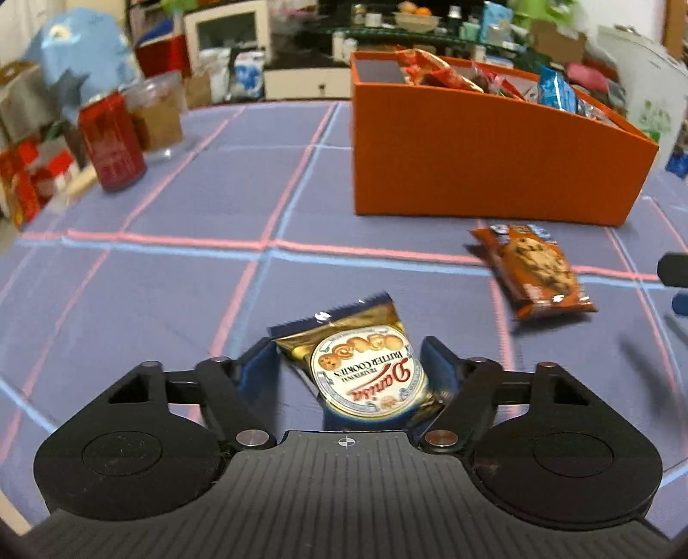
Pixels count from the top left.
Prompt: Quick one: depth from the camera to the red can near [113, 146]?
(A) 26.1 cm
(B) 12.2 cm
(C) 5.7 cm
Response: A

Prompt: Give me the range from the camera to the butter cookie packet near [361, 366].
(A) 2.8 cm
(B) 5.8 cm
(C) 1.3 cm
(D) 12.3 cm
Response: D

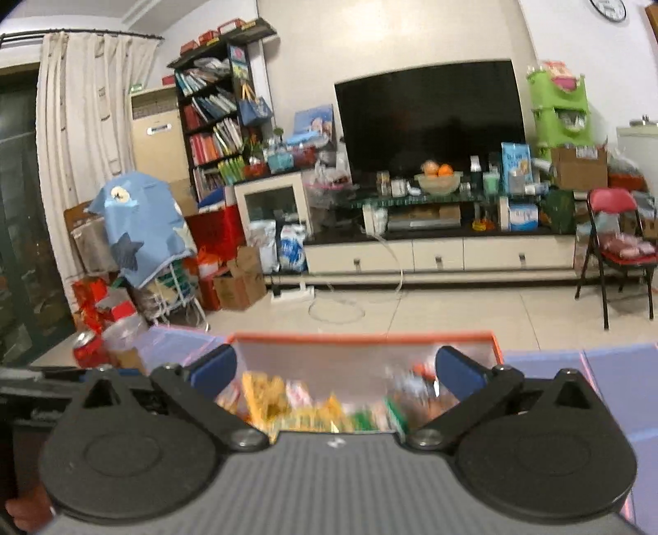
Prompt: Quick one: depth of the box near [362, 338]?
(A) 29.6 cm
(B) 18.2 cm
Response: A

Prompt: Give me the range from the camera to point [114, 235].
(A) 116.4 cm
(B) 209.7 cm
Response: A

